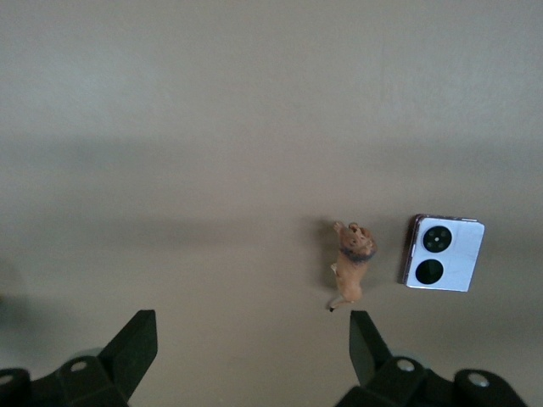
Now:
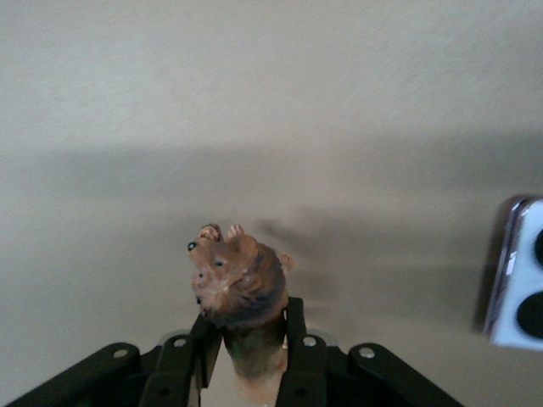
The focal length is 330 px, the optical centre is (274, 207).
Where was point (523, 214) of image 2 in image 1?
[419, 223]
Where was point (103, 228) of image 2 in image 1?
[198, 226]
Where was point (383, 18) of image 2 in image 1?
[359, 127]
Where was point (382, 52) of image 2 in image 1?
[357, 143]
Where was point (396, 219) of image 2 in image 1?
[361, 224]
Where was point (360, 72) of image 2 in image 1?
[346, 152]
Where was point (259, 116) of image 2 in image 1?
[294, 170]
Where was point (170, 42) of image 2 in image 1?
[250, 129]
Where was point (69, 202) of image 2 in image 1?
[178, 210]
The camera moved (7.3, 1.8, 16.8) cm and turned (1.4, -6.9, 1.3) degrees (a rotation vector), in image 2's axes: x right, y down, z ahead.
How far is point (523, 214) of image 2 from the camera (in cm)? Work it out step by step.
In image 1: (419, 223)
Lens distortion: small
With the camera's turn undone = (419, 223) rotated by (-1.4, 6.9, -1.3) degrees = (470, 228)
Disparity in x = 470 - 523 = -53 px
Pixels from centre = 470 - 274 = 196 px
Depth = (focal length * move right - pixels from centre * move ahead) / disparity = (330 * 7.3 - 196 * 16.8) / (-53) = (2409 - 3292.8) / (-53) = -883.8 / (-53) = 16.7 cm
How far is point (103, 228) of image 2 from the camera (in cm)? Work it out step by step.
In image 1: (198, 226)
Lens distortion: small
With the camera's turn undone = (198, 226) rotated by (-1.4, 6.9, -1.3) degrees = (239, 235)
Disparity in x = 239 - 103 = 136 px
Pixels from centre = 239 - 274 = -35 px
Depth = (focal length * move right - pixels from centre * move ahead) / disparity = (330 * 7.3 - (-35) * 16.8) / 136 = (2409 - (-588)) / 136 = 2997 / 136 = 22.0 cm
